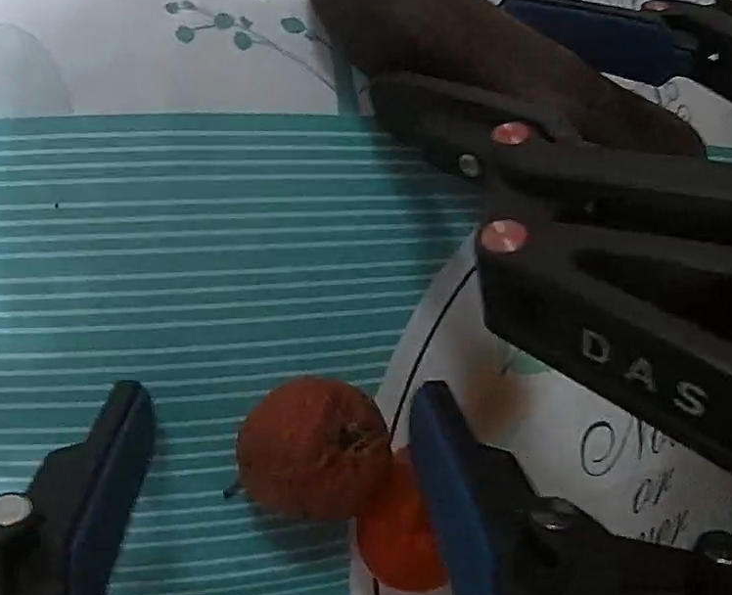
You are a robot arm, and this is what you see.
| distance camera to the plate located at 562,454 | 163 mm |
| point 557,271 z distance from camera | 78 mm |
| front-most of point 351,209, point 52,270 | point 52,270 |
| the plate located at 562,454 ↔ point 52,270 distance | 142 mm |
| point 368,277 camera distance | 144 mm |
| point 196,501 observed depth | 125 mm |
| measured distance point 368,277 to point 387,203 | 19 mm |
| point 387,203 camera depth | 148 mm |
